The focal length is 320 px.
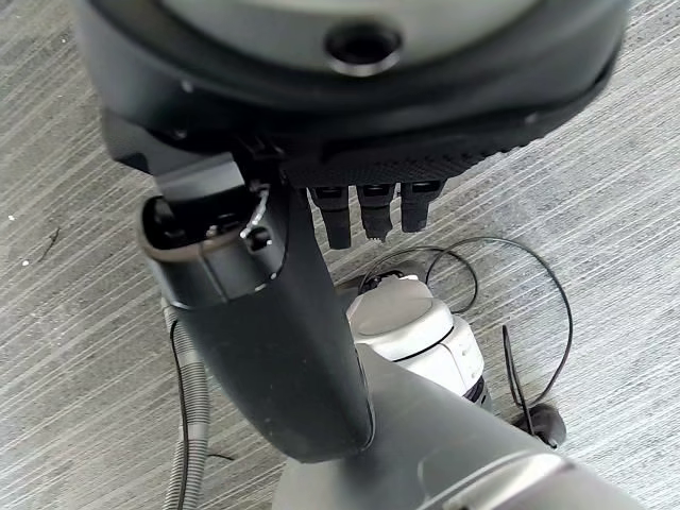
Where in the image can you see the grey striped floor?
(64, 320)

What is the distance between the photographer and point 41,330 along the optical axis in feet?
2.31

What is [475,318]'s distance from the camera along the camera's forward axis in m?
0.57

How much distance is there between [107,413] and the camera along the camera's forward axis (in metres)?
0.68

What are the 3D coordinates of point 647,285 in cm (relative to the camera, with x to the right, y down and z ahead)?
(50.7, 3.1, 52.4)

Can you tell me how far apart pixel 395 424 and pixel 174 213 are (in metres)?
0.11

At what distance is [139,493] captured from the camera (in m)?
0.68

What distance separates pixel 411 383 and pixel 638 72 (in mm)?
692

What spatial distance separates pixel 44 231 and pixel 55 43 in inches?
16.16

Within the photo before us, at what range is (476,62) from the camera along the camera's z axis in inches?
1.79

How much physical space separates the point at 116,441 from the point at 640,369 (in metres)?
1.00

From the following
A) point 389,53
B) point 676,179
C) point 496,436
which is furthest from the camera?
point 676,179

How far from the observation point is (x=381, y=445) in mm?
117

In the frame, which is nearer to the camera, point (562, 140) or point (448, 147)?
point (448, 147)

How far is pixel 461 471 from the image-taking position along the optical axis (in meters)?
0.09

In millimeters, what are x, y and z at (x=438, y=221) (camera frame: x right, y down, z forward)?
(178, -80, 573)

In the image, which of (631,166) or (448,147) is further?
(631,166)

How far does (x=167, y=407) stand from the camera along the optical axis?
2.178 ft
